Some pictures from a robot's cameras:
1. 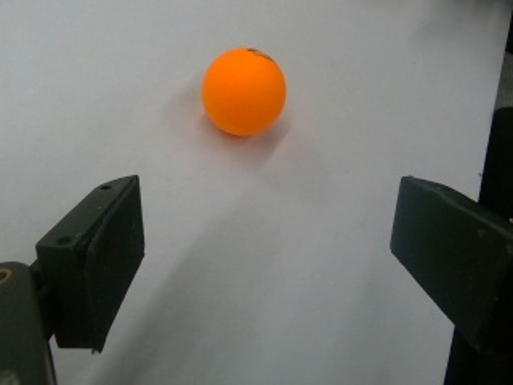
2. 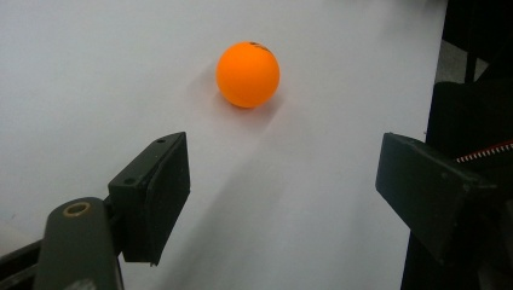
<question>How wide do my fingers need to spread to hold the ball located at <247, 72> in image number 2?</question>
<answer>39 millimeters</answer>
